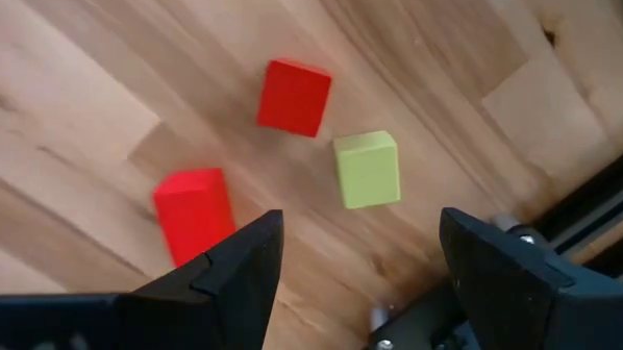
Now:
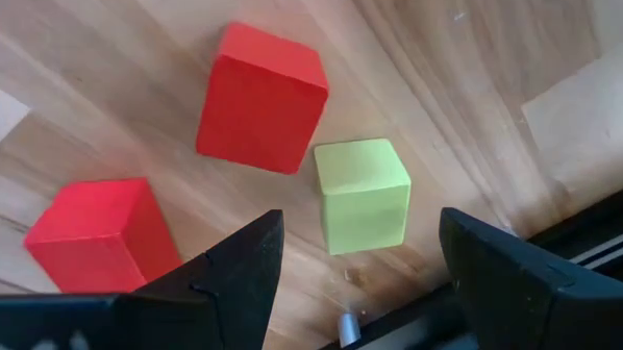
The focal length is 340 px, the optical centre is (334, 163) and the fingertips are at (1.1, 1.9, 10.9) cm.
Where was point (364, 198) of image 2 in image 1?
[365, 156]
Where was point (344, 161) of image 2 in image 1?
[352, 141]
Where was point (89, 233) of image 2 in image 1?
[189, 188]
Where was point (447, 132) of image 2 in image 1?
[429, 125]
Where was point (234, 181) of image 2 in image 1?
[278, 170]
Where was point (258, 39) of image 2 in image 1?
[292, 62]
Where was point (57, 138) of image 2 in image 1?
[172, 139]
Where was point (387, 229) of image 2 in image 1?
[386, 184]
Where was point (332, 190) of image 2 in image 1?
[342, 152]
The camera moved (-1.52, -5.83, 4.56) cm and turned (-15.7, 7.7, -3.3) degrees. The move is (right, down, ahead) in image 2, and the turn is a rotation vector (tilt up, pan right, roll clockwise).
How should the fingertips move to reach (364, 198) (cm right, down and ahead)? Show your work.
In image 1: (365, 156)
Lens distortion: small
Corrected for the turn = (365, 156) rotated by (15.7, -7.7, 3.3) degrees = (322, 60)
Parallax in y = 60 - 198 = -138 px
Pixels from centre = 60 - 163 = -103 px
Depth = (focal length × move down - pixels from centre × move ahead) / parallax = (340 × (-5.83) - (-103) × 4.56) / (-138) = (-1982.2 - (-469.68)) / (-138) = -1512.52 / (-138) = 11.0 cm
Right of the camera = (x - centre x) × depth / focal length = (364 - 334) × 11.0 / 340 = 1.0 cm
Down from the camera = (y - centre y) × depth / focal length = (198 - 163) × 11.0 / 340 = 1.1 cm
Offset = (right, down, depth) - fingertips = (1.0, 1.1, 11.0) - (1.1, 1.9, 10.9) = (-0.1, -0.8, 0.1) cm
If I closed now, would that point be between the fingertips? yes
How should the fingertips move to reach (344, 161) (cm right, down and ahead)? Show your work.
In image 1: (352, 141)
Lens distortion: small
Corrected for the turn = (352, 141) rotated by (15.7, -7.7, 3.3) degrees = (310, 43)
Parallax in y = 43 - 161 = -118 px
Pixels from centre = 43 - 163 = -120 px
Depth = (focal length × move down - pixels from centre × move ahead) / parallax = (340 × (-5.83) - (-120) × 4.56) / (-118) = (-1982.2 - (-547.2)) / (-118) = -1435 / (-118) = 12.2 cm
Right of the camera = (x - centre x) × depth / focal length = (344 - 334) × 12.2 / 340 = 0.4 cm
Down from the camera = (y - centre y) × depth / focal length = (161 - 163) × 12.2 / 340 = -0.1 cm
Offset = (right, down, depth) - fingertips = (0.4, -0.1, 12.2) - (1.1, 1.9, 10.9) = (-0.7, -2.0, 1.3) cm
If I closed now, would that point be between the fingertips? no
